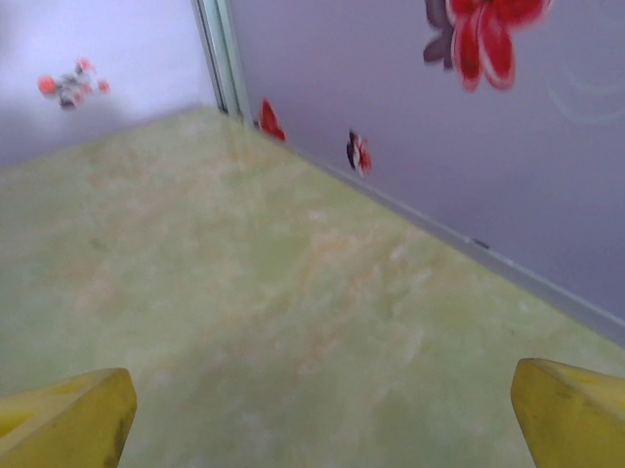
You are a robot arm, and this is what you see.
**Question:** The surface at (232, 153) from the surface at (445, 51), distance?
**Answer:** 21.5 cm

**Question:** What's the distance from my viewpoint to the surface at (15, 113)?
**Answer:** 41.0 cm

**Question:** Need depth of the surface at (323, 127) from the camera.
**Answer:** 42.3 cm

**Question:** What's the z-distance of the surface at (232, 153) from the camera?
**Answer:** 38.1 cm

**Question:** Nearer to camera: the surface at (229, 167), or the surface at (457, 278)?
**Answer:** the surface at (457, 278)

